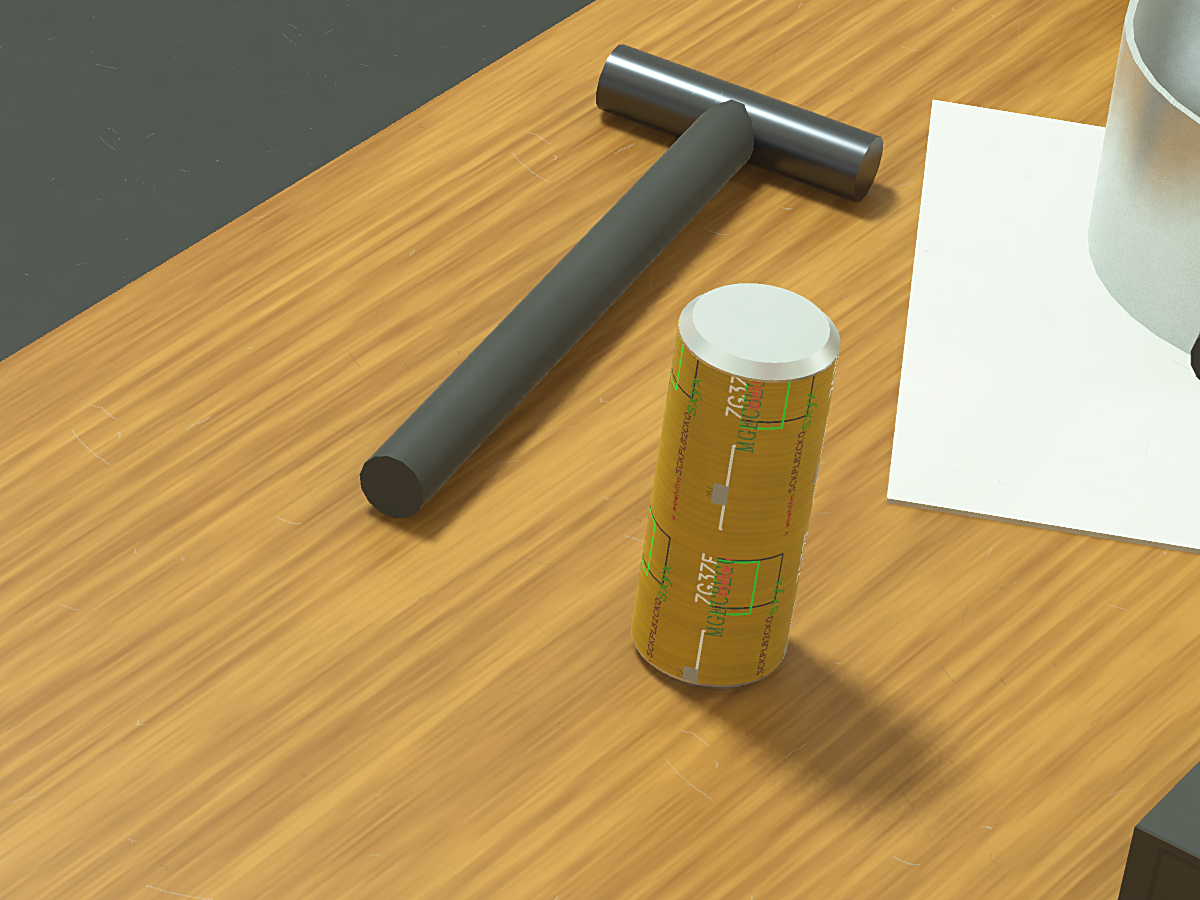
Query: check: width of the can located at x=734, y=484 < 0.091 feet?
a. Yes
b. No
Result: b.
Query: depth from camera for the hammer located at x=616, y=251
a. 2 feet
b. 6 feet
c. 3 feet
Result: b.
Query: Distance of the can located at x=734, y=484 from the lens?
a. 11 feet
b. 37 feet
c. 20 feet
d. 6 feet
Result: d.
